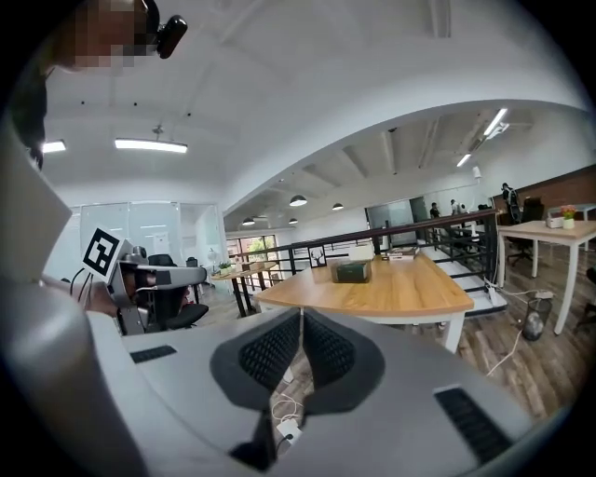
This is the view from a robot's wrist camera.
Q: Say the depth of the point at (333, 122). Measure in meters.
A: The camera is 1.513 m from the point at (333, 122).
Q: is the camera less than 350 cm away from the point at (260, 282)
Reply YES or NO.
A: YES.
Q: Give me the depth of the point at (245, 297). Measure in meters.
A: 2.252 m or so.
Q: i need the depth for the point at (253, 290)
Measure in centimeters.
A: 308.5 cm from the camera.
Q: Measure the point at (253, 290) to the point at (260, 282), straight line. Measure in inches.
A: It comes to 47.6 in.
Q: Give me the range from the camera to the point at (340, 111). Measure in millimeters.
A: That's 1438 mm.
